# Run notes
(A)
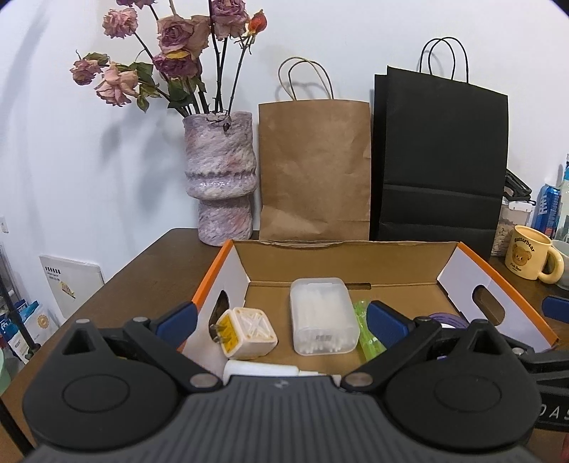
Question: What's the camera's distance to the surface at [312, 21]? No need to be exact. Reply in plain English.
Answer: Somewhere near 40 centimetres.

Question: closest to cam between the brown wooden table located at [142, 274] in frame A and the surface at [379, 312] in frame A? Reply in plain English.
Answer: Should be the surface at [379, 312] in frame A.

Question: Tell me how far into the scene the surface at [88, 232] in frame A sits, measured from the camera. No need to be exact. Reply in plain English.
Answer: Approximately 68 centimetres.

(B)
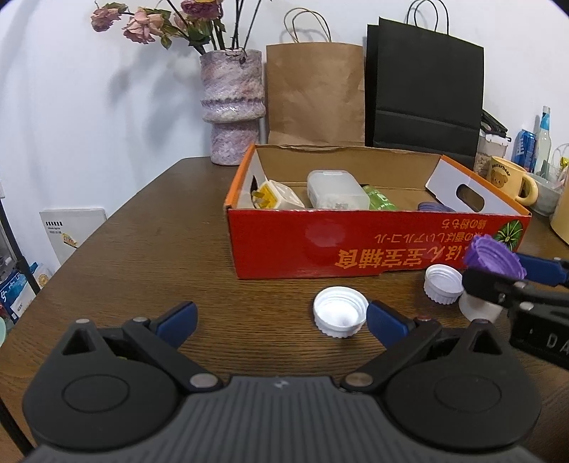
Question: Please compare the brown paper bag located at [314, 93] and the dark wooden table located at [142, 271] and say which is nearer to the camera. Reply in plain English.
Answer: Should be the dark wooden table.

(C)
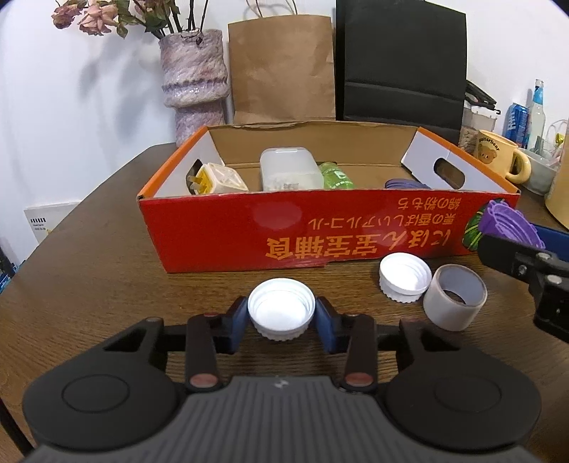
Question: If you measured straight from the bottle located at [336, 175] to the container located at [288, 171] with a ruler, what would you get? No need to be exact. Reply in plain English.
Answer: 5 centimetres or so.

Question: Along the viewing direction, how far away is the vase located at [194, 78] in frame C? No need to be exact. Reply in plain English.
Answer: It's about 39 centimetres away.

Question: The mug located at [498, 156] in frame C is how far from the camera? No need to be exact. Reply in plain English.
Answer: 37 centimetres, roughly.

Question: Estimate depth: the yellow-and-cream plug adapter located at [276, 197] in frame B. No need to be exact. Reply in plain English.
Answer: The camera is 28 centimetres from the yellow-and-cream plug adapter located at [276, 197] in frame B.

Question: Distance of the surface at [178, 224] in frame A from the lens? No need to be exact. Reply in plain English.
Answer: Its depth is about 62 centimetres.

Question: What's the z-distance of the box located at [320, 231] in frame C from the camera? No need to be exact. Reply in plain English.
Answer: Roughly 19 centimetres.

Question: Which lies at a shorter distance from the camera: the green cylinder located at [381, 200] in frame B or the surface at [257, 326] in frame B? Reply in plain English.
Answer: It looks like the surface at [257, 326] in frame B is nearer.

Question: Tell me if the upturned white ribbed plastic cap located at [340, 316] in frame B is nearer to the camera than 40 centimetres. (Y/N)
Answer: Y

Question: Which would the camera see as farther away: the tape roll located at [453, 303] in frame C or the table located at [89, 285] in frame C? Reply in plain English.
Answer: The table is further away.

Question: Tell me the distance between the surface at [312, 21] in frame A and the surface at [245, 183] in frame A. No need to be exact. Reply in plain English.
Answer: Estimated: 37 centimetres.

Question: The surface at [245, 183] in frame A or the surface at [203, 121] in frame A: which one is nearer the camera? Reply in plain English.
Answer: The closer one is the surface at [203, 121] in frame A.

